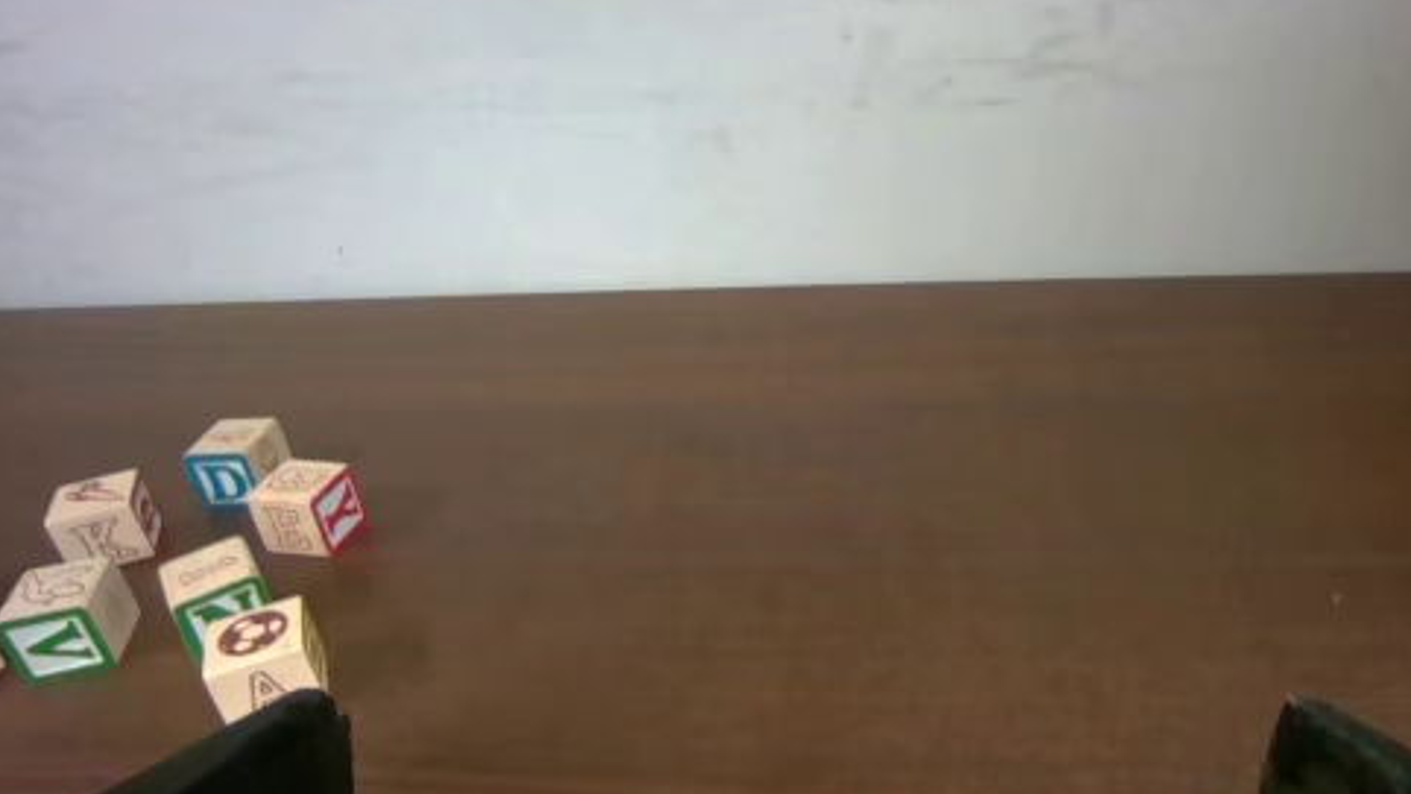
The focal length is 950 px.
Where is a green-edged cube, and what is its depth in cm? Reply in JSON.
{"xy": [215, 587], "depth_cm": 34.3}
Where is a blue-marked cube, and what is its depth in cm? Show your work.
Position in the image: (241, 446)
Edges: (199, 497), (267, 420)
Size in the image = √((267 - 199)² + (497 - 420)²) = 103 px
True size ≈ 4.5 cm
Depth = focal length · true size / size in the image = 950 · 4.5 / 103 = 41.5 cm
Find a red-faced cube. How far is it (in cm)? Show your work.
Position in the image: (305, 502)
Edges: (308, 461), (308, 555)
Size in the image = 555 - 461 = 94 px
True size ≈ 4.0 cm
Depth = focal length · true size / size in the image = 950 · 4.0 / 94 = 40.4 cm
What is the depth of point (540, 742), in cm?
31.3
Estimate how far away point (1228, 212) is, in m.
0.600
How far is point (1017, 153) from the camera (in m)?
0.589
